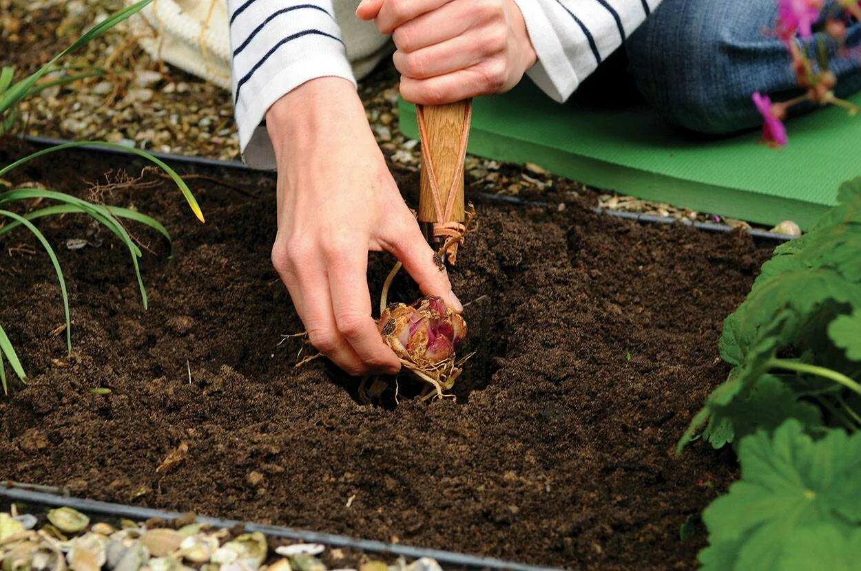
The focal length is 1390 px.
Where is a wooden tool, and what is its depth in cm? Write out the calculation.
Pixel: (443, 173)
Endpoints: (443, 259), (447, 104)
Size in pixels = sqrt((447 - 443)^2 + (259 - 104)^2) = 155 px
Actual size ≈ 11.5 cm
Depth = focal length * actual size / size in pixels = 1390 * 11.5 / 155 = 103.1 cm
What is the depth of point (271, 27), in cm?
103.9
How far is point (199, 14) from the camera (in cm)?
149.8
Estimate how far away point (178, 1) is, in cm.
150.9
